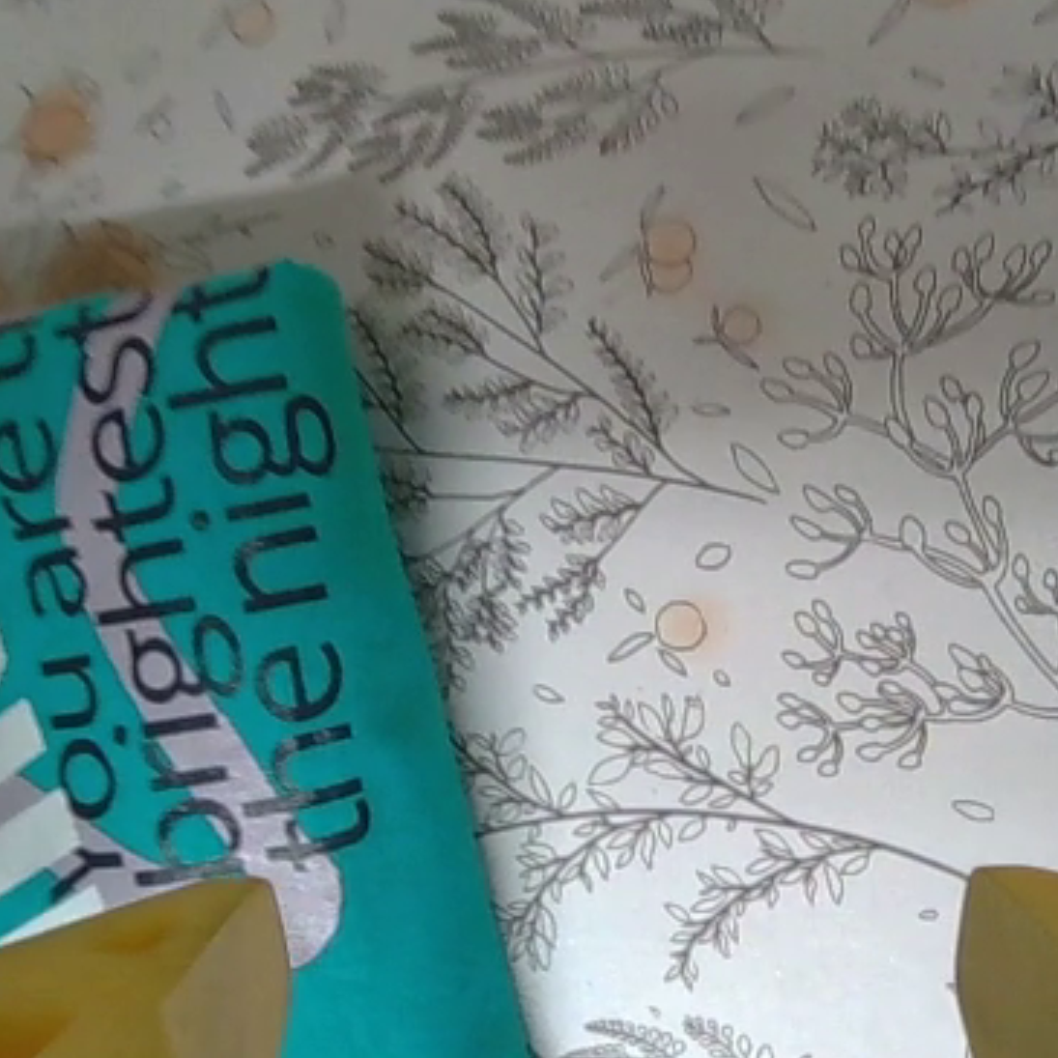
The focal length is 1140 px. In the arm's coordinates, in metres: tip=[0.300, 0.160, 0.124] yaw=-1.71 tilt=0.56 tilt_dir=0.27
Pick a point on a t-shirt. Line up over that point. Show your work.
T-shirt: pixel (24, 642)
Where the gripper would land: (767, 740)
Gap right in the image ≈ -0.120 m
Gap up in the image ≈ 0.020 m
Image right, in the arm's axes = (cos(yaw), sin(yaw)) = (cos(-1.71), sin(-1.71)) = (-0.139, -0.990)
Image up, in the arm's axes = (-sin(yaw), cos(yaw)) = (0.990, -0.139)
Move = gap right × image right + gap up × image up = -0.120 × (-0.139, -0.990) + 0.020 × (0.990, -0.139) = (0.036, 0.116) m
Goal = tip + move = (0.300, 0.160) + (0.036, 0.116) = (0.336, 0.276) m
Length of the move = √(0.036² + 0.116²) = 0.121 m
Lined up to begin with (within 0.02 m)? 0.121 ≥ 0.02, so no
